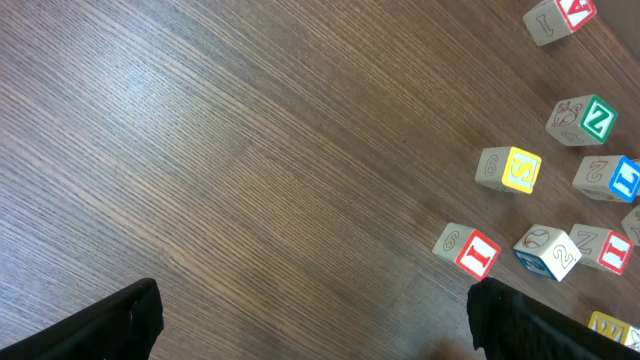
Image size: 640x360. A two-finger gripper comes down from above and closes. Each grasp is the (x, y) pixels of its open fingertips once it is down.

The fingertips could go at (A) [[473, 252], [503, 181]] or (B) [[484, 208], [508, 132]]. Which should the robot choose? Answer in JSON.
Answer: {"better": "B", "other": "finger_hits_object"}

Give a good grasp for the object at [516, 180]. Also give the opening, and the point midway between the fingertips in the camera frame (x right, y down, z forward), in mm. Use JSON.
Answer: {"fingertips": [[483, 206], [512, 136]], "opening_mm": 64, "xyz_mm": [146, -8, 266]}

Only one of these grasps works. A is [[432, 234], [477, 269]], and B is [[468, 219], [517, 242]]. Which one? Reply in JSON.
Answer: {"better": "A", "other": "finger_hits_object"}

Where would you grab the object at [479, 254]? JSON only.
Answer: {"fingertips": [[439, 216], [470, 277]]}

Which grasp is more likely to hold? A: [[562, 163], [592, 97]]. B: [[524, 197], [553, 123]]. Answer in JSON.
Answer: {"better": "A", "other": "finger_hits_object"}

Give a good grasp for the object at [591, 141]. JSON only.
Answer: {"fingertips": [[547, 158], [586, 85]]}

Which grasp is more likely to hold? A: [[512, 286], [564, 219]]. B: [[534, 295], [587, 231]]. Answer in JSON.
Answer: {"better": "A", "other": "slips"}

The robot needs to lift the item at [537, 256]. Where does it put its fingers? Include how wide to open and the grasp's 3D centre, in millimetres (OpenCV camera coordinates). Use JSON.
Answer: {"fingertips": [[531, 279], [537, 218]], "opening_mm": 53, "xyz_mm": [183, 58, 276]}

